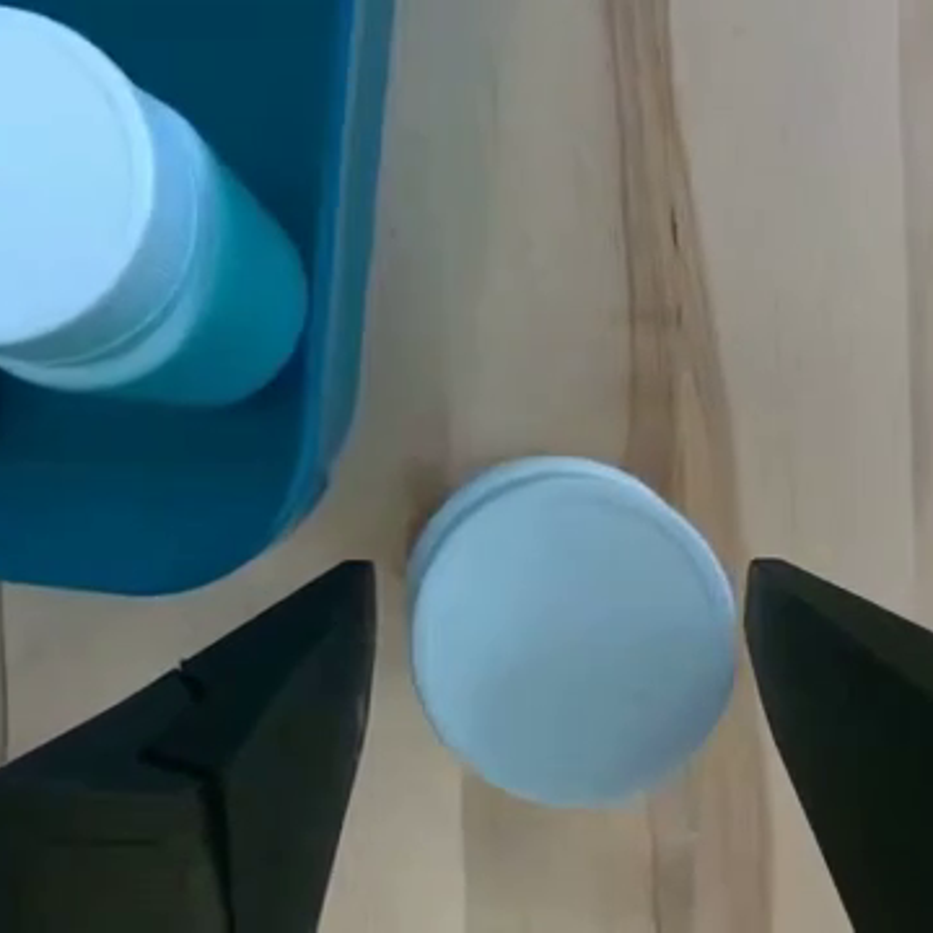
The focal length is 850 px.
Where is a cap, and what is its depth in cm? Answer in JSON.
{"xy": [566, 574], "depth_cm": 9.2}
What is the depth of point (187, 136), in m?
0.097
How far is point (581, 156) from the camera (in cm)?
16.1
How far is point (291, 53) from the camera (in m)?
0.159
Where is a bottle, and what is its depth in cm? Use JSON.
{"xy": [42, 224], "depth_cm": 8.8}
